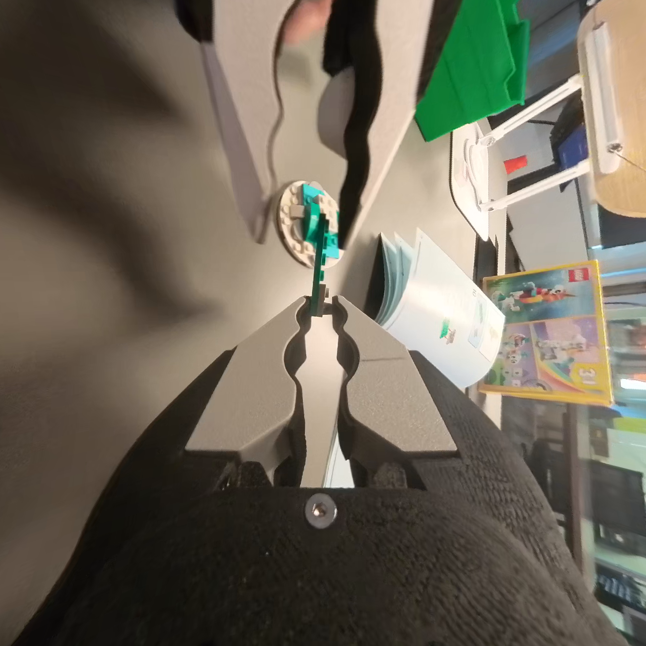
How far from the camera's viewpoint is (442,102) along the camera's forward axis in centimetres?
31.0

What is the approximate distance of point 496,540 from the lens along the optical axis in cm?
4.7

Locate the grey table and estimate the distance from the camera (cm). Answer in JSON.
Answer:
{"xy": [140, 332], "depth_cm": 12.4}

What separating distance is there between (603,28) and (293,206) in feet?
1.656

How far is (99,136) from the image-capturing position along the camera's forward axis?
11.9 centimetres

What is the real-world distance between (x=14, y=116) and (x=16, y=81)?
0.014m

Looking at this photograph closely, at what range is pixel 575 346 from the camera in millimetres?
354

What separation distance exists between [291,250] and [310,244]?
0.016 meters

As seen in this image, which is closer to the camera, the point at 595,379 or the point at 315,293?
the point at 315,293

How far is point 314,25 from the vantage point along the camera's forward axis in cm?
13.8

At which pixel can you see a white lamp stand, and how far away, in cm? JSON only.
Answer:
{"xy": [538, 110], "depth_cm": 43.6}

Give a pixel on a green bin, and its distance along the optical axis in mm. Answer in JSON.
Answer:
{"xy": [472, 70], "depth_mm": 275}

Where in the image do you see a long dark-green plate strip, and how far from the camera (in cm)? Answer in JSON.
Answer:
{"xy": [319, 265], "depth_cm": 13.7}

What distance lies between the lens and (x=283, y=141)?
0.625 ft

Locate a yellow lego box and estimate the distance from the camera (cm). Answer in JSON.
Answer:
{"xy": [545, 332], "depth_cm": 38.1}

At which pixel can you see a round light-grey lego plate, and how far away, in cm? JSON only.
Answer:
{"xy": [288, 223], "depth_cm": 18.2}

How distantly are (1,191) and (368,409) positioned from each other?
15.0 centimetres

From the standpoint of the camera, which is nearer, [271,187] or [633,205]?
[271,187]

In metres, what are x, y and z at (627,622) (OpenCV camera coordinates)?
(1.335, 1.312, 1.189)

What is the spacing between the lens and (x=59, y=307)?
0.349ft

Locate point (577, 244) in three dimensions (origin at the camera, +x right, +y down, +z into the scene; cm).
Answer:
(328.1, -101.4, 349.9)

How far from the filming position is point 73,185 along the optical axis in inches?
4.41

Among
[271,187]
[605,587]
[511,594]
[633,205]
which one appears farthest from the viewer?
[605,587]
